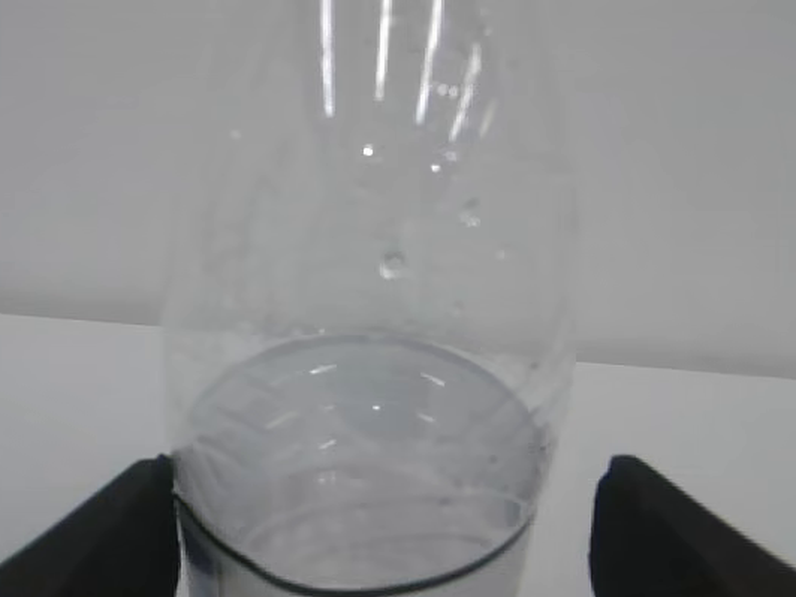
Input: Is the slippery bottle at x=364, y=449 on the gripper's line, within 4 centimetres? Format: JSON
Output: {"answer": false}
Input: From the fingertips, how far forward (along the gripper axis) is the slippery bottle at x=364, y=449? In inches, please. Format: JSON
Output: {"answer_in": 6.3}
